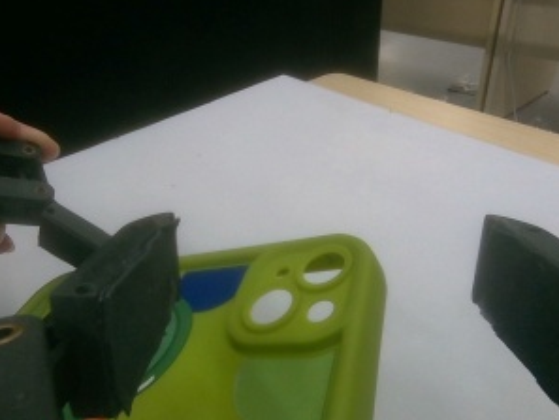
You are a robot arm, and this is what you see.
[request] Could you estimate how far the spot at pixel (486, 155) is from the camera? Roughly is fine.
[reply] around 36 cm
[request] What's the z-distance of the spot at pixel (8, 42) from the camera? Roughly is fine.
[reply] around 72 cm
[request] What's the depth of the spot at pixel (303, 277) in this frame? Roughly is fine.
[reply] around 11 cm
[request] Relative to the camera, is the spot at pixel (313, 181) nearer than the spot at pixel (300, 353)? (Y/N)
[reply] N
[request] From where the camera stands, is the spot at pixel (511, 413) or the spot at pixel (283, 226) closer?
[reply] the spot at pixel (511, 413)
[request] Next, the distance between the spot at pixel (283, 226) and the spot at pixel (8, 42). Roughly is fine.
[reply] around 70 cm
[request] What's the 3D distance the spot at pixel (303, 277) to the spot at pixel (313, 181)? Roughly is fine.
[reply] around 25 cm
